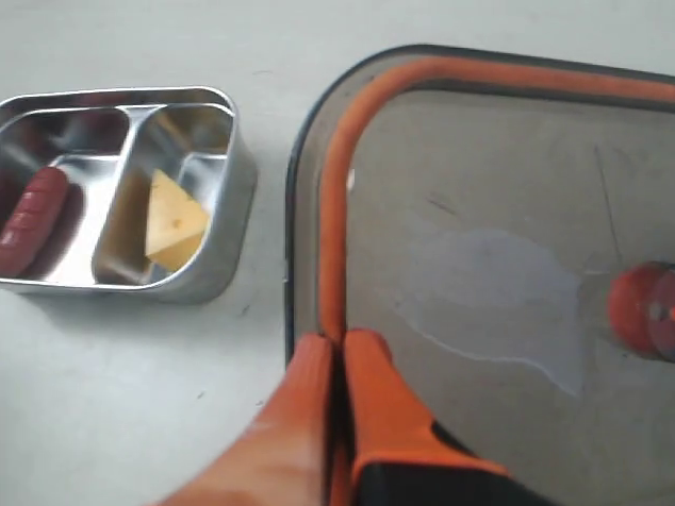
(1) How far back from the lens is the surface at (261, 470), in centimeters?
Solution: It's about 6.9 centimeters away.
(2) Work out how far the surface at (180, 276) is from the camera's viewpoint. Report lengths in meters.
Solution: Estimated at 0.298 meters.
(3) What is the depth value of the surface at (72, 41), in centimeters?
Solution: The depth is 51.7 centimeters.
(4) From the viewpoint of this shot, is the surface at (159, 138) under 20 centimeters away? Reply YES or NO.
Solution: NO.
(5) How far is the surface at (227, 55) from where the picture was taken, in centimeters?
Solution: The depth is 45.6 centimeters.
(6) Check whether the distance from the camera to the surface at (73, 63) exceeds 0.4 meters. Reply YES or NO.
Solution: YES.
